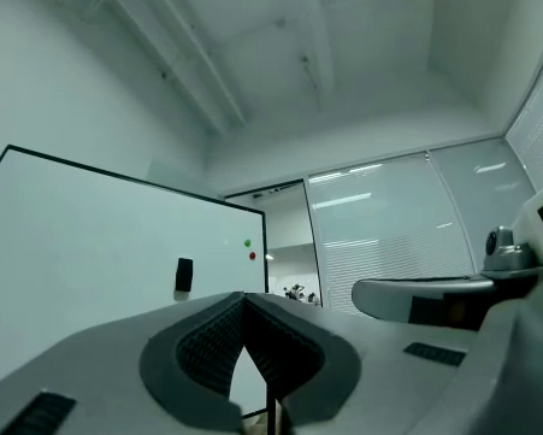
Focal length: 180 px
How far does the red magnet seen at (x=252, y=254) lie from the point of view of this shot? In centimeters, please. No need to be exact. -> Depth: 78 cm.
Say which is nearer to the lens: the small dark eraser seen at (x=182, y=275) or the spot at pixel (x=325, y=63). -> Looks like the small dark eraser seen at (x=182, y=275).
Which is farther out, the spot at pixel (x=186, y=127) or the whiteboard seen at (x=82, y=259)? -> That would be the spot at pixel (x=186, y=127).
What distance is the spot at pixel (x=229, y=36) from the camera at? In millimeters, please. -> 1387 mm or so.
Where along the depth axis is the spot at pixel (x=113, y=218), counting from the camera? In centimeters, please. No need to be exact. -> Roughly 47 cm from the viewpoint.
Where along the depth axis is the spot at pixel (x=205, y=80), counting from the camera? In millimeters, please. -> That's 1755 mm.
